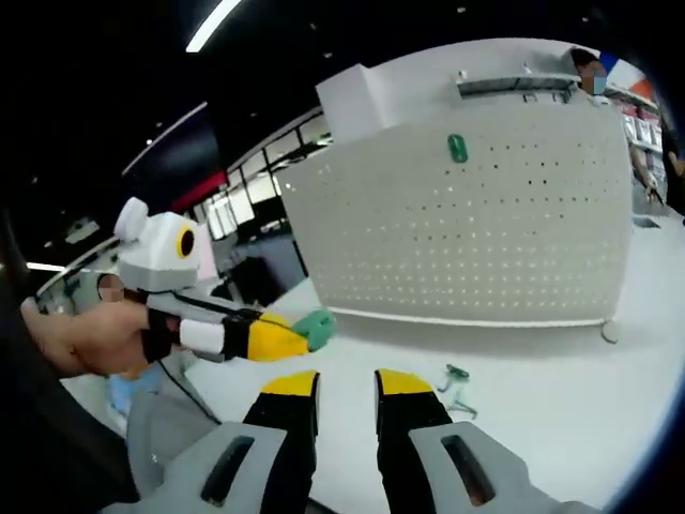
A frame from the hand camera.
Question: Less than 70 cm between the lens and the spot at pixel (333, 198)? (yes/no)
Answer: Yes.

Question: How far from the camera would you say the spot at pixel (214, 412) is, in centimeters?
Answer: About 32.2 cm from the camera.

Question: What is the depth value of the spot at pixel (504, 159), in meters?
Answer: About 0.237 m.

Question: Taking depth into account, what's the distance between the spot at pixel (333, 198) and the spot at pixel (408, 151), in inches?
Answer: Looks like 7.0 in.

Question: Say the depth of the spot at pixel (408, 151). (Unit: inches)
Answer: It's 12.4 in away.

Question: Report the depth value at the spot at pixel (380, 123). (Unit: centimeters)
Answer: Estimated at 228.7 cm.

